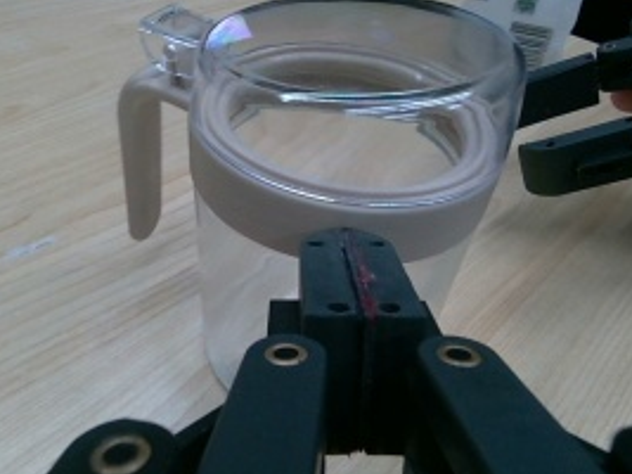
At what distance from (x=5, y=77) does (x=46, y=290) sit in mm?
186

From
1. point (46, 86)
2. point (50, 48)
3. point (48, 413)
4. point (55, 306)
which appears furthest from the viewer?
point (50, 48)

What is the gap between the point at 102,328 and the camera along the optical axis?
0.602 ft

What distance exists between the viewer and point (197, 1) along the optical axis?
433 millimetres

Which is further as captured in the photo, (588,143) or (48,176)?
(48,176)

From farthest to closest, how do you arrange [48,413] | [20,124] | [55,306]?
[20,124] > [55,306] > [48,413]

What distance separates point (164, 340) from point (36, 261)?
6.7 cm

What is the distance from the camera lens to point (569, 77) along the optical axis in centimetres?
23.7

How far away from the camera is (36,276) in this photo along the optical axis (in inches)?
7.76

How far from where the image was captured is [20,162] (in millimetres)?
248

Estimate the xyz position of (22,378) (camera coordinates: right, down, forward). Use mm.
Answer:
(-98, 47, 165)

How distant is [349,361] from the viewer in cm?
8.0

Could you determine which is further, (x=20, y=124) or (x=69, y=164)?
(x=20, y=124)

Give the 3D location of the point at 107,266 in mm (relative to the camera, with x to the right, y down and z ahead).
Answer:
(-85, 12, 205)

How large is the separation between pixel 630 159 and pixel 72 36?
1.156 feet

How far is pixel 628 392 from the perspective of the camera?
191mm

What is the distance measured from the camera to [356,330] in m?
0.079

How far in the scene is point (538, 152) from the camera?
0.658 feet

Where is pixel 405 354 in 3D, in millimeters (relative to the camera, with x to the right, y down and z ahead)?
(14, 18, 79)

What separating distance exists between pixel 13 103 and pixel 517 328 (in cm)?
28.9

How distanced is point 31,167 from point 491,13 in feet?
0.950

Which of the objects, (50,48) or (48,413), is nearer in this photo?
(48,413)
